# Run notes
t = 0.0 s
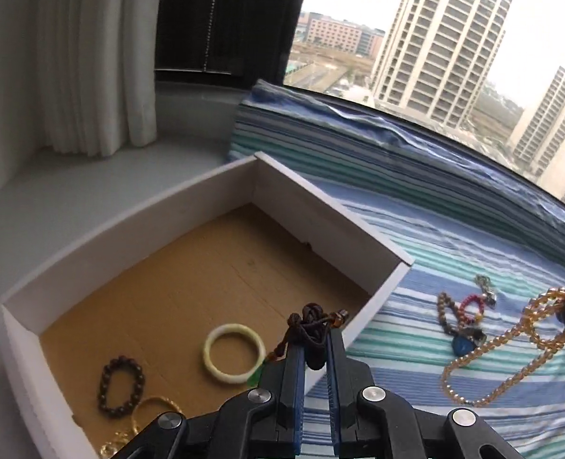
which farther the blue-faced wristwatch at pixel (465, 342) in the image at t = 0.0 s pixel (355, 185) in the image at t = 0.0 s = pixel (355, 185) in the image at t = 0.0 s
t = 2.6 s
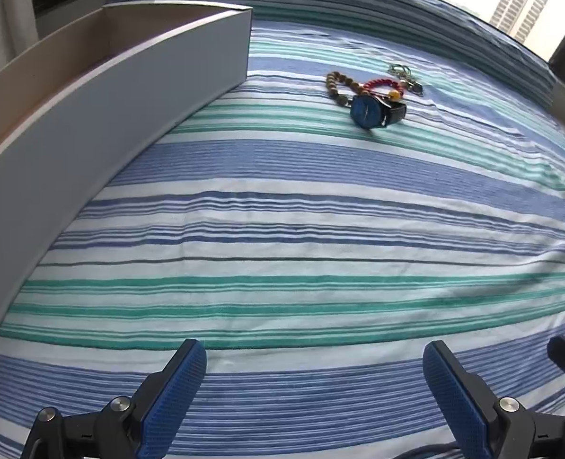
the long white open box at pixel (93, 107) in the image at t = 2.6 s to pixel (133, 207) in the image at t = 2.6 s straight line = 9.0 cm
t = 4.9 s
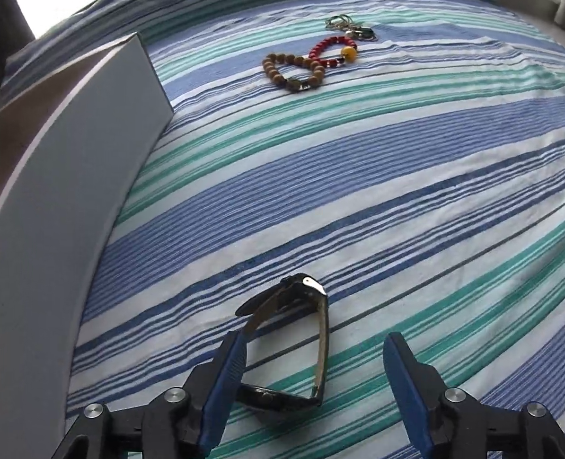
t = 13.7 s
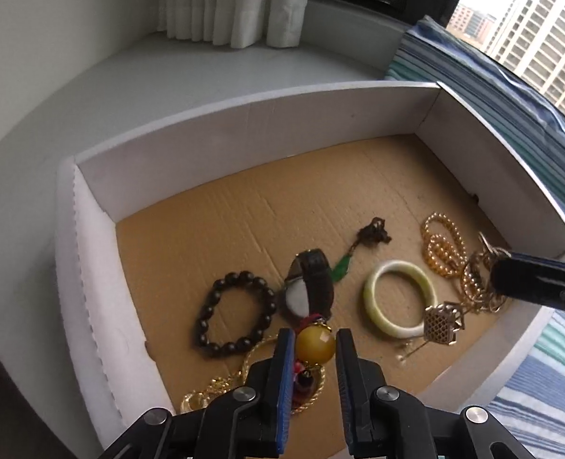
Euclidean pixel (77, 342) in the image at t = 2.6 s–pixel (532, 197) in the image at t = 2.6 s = 51.6 cm
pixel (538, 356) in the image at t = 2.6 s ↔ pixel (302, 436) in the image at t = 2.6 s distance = 22.7 cm
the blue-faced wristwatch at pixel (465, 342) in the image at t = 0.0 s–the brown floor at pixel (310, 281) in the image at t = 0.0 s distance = 27.0 cm
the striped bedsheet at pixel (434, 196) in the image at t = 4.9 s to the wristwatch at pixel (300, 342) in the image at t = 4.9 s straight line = 13.3 cm
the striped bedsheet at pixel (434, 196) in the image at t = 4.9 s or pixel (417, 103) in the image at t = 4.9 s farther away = pixel (417, 103) in the image at t = 4.9 s
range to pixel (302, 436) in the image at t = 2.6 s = 13.9 cm
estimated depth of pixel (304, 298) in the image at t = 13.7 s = 22.9 cm
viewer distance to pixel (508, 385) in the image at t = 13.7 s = 21.7 cm
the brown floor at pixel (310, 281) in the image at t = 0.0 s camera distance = 44.2 cm
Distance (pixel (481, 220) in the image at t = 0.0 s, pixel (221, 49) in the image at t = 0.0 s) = 82.6 cm
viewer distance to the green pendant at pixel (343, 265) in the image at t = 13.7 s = 27.3 cm
